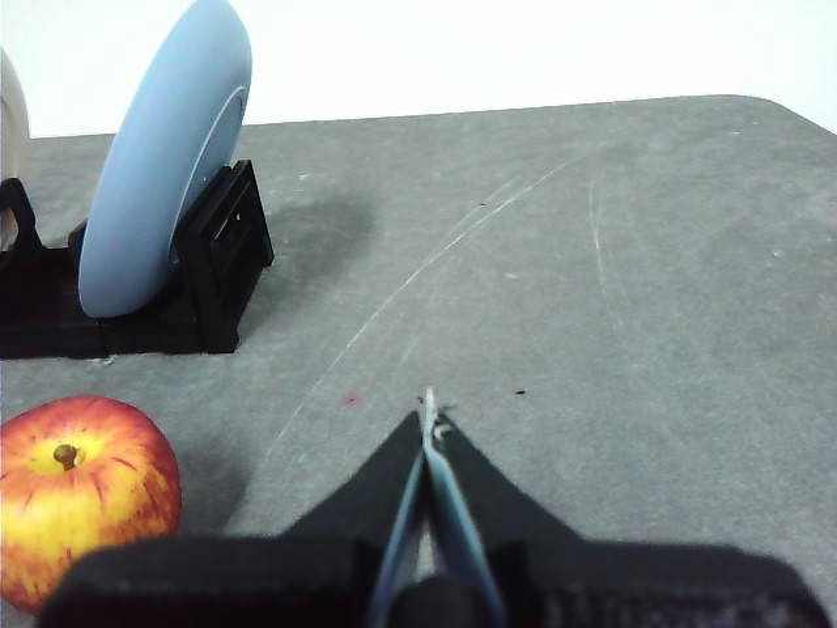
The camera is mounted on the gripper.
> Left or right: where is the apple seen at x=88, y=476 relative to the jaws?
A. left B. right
A
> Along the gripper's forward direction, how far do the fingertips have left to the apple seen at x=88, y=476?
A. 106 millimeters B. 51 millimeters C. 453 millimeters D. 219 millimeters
B
